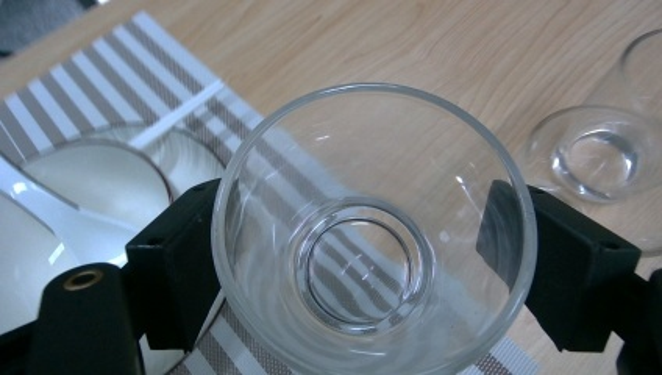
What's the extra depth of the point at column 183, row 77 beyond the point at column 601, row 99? 2.2 inches
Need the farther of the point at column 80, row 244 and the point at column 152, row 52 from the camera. the point at column 152, row 52
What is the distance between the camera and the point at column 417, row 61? 11.3 inches
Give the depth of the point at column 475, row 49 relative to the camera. 11.3 inches
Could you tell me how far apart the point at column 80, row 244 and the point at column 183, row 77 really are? 6.9 inches
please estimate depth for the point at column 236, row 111 11.2 inches
